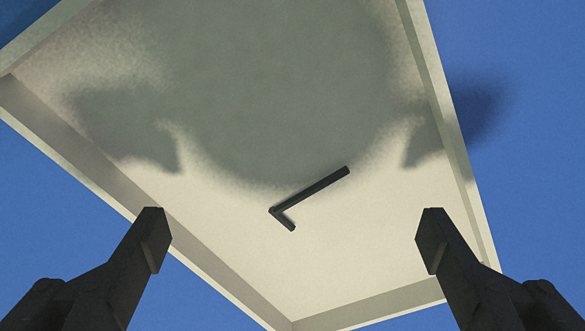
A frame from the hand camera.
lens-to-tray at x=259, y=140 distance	6.0 inches
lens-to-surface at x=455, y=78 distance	5.5 inches
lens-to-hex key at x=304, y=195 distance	6.6 inches
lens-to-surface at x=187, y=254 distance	7.0 inches
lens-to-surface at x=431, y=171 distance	6.6 inches
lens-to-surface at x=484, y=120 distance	6.0 inches
